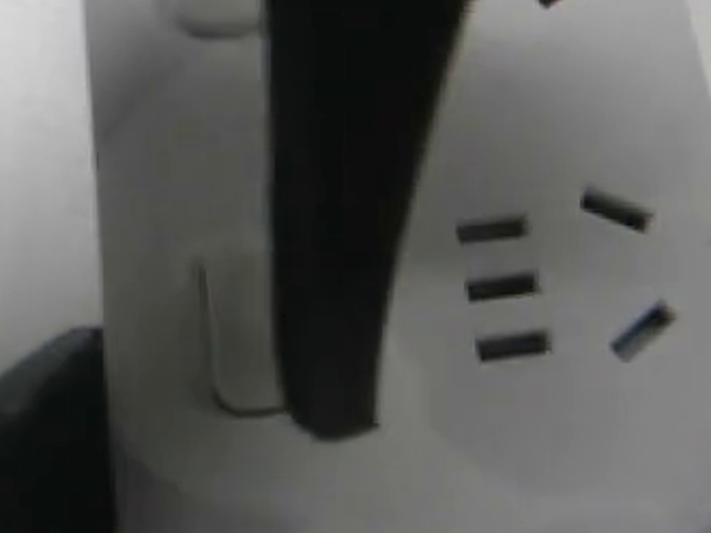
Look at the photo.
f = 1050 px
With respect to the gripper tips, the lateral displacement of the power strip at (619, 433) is 16 millimeters to the right.
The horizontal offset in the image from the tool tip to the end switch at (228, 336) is 22 millimeters to the left.
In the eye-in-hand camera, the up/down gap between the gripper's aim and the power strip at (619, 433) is 12 millimeters up.
